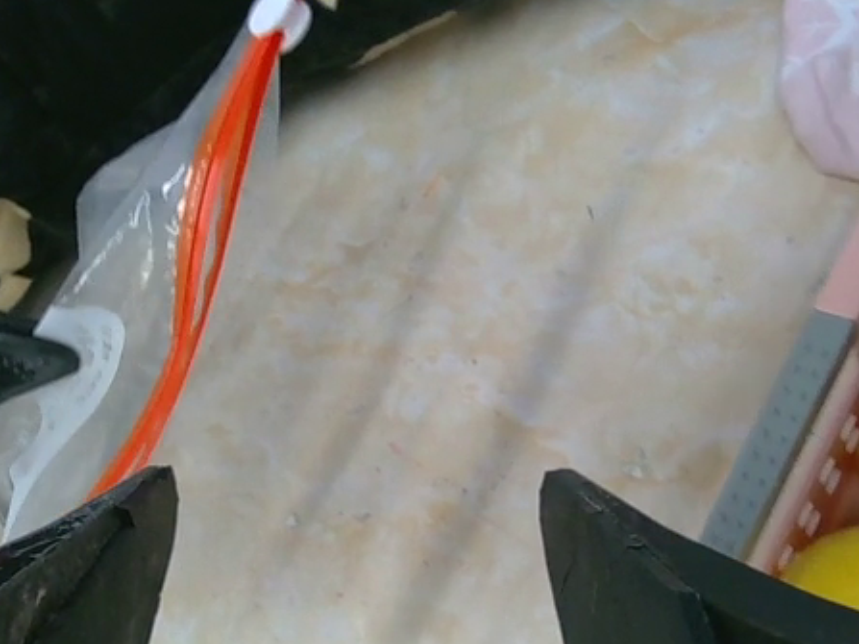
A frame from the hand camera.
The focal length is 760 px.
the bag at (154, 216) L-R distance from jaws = 6.1 centimetres left
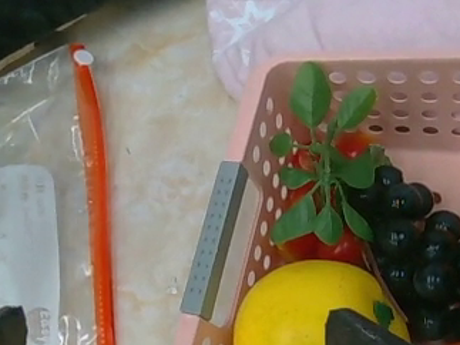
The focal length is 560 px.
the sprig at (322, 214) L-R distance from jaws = 6.7 centimetres right
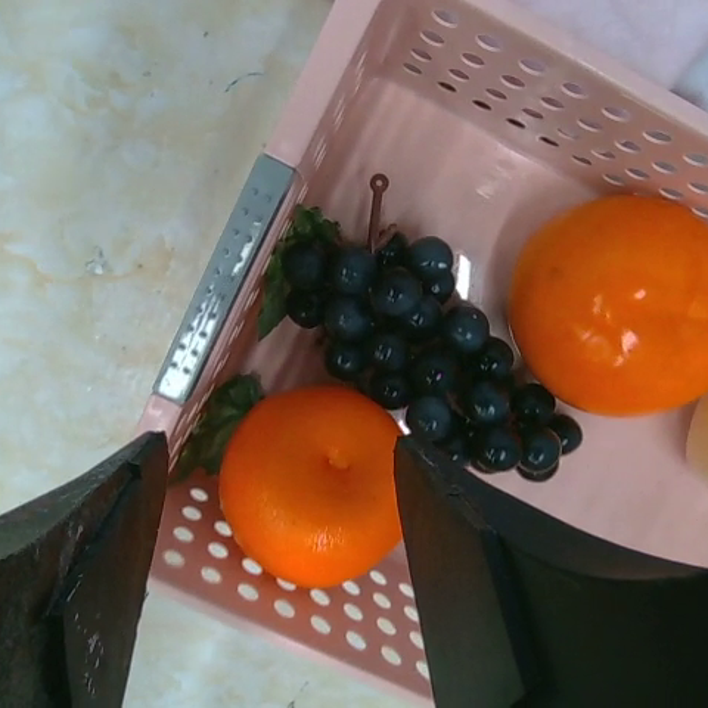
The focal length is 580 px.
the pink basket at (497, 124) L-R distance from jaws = 8.4 centimetres right
